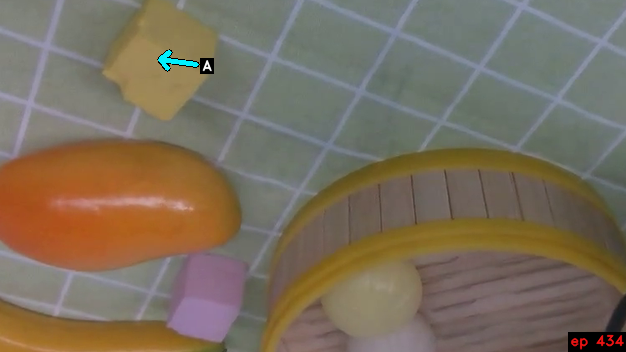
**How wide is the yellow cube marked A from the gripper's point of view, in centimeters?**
4.1 centimeters

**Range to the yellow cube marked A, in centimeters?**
33.0 centimeters

